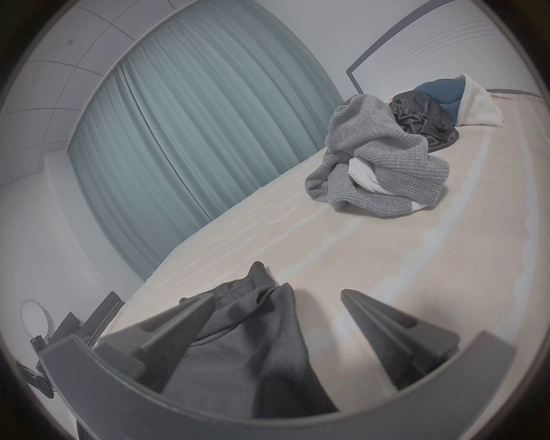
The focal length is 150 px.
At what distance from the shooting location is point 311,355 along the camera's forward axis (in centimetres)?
6.7

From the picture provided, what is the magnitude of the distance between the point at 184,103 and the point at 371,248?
1.67 meters

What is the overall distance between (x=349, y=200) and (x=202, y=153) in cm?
137.9

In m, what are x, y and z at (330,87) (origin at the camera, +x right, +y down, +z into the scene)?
(0.537, -1.269, 1.066)

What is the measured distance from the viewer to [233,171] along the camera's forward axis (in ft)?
4.09

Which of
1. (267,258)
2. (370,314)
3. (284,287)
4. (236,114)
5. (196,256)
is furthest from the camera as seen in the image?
(236,114)

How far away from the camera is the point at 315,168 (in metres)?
0.51

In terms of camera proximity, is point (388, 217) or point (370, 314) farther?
point (388, 217)

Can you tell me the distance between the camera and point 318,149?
49.73 inches

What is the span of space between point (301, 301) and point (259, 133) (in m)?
1.33

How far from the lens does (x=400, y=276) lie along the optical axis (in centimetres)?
7.4

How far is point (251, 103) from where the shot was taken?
106.2cm

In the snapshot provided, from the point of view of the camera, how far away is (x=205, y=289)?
209 mm

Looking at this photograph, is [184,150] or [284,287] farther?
[184,150]

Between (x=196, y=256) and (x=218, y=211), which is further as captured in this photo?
(x=218, y=211)

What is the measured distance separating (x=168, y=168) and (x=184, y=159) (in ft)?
0.61

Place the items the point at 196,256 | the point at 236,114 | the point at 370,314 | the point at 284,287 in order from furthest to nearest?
the point at 236,114, the point at 196,256, the point at 284,287, the point at 370,314

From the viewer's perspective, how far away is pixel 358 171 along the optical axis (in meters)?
0.16

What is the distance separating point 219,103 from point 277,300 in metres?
1.50

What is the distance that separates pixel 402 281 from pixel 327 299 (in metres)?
0.05

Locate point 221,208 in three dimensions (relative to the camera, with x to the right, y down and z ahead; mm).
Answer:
(-506, -105, 1353)

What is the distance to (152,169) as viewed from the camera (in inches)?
46.14

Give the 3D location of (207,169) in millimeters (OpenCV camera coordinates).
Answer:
(-603, -457, 1225)
